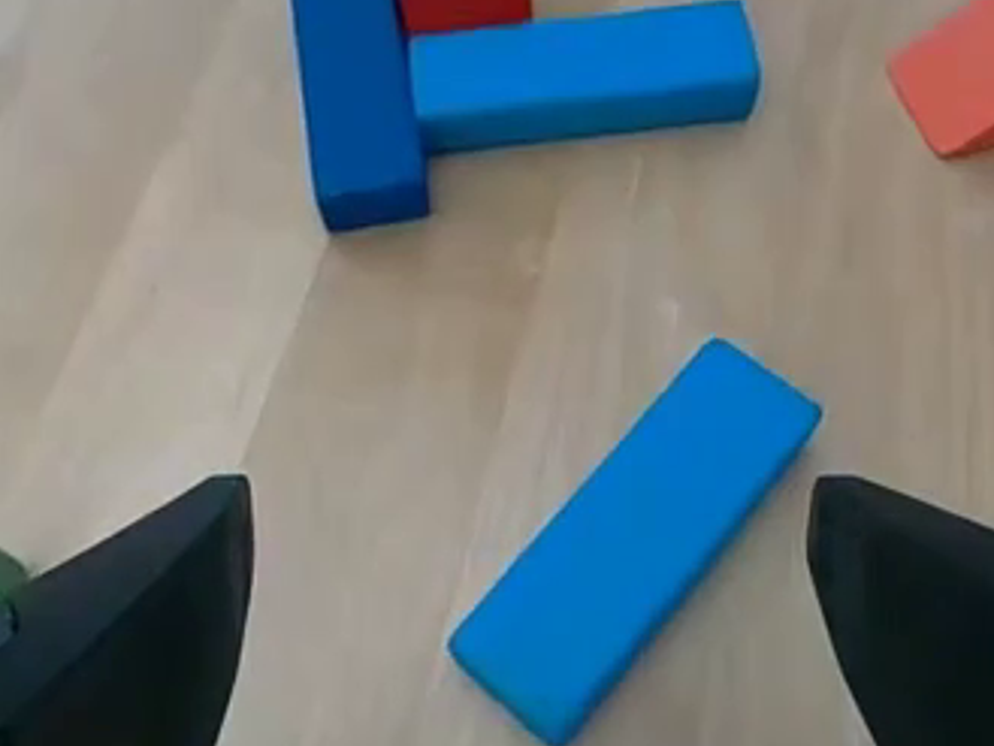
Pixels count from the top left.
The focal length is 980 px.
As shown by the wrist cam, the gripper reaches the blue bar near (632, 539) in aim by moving down.
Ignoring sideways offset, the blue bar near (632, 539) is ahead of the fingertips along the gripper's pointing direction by five centimetres.
